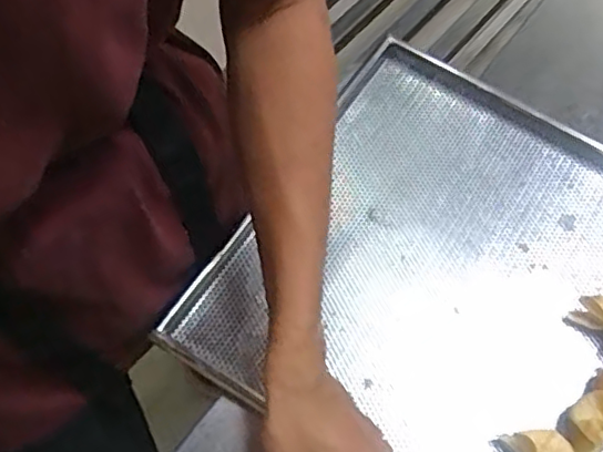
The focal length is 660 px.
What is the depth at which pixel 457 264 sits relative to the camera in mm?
639

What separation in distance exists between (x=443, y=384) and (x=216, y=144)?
0.953ft

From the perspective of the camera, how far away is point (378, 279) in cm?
63.1

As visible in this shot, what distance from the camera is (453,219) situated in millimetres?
658

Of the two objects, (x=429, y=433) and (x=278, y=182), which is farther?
(x=429, y=433)

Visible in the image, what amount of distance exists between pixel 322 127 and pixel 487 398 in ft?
0.98

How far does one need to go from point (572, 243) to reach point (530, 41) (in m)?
0.46

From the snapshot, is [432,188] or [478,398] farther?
[432,188]

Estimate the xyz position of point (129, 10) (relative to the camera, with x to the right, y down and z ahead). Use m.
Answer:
(-0.085, -0.107, 0.332)

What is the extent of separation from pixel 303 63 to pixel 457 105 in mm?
314

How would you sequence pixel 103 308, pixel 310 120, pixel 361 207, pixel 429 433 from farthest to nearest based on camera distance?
pixel 361 207 → pixel 429 433 → pixel 103 308 → pixel 310 120

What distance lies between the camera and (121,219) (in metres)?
0.47

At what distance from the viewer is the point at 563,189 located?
0.66 m

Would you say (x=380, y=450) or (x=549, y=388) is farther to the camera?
(x=549, y=388)

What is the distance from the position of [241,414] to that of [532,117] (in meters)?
0.43

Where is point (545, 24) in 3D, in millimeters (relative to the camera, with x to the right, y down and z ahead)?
(372, -306, 974)

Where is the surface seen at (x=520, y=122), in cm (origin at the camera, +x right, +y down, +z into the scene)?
(23.7, -11.2, 69.6)

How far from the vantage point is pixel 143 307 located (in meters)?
0.55

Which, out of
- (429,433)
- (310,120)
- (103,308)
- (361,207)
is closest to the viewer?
(310,120)

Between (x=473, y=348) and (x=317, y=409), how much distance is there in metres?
0.20

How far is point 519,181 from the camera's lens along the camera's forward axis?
0.67 m

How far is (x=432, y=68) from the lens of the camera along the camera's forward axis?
72.6 centimetres

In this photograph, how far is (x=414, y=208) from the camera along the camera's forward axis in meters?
0.66
